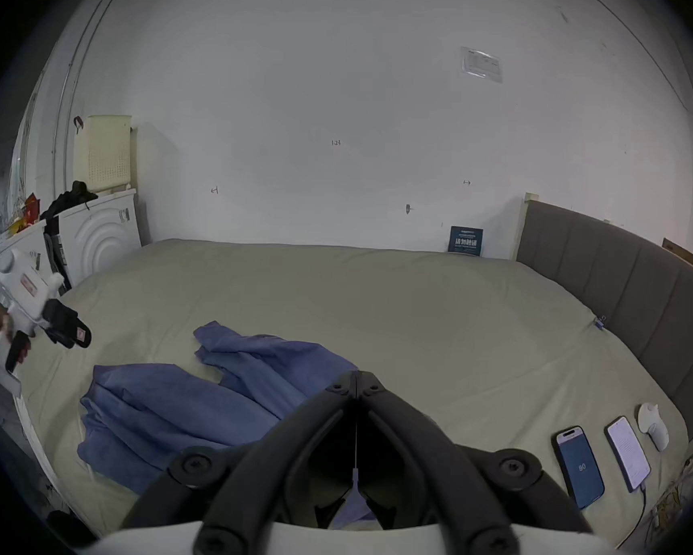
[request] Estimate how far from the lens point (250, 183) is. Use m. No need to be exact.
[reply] 0.99
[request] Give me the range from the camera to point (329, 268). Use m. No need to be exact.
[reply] 0.78
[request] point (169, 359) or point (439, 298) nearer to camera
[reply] point (169, 359)
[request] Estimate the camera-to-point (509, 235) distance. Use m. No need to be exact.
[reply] 0.97
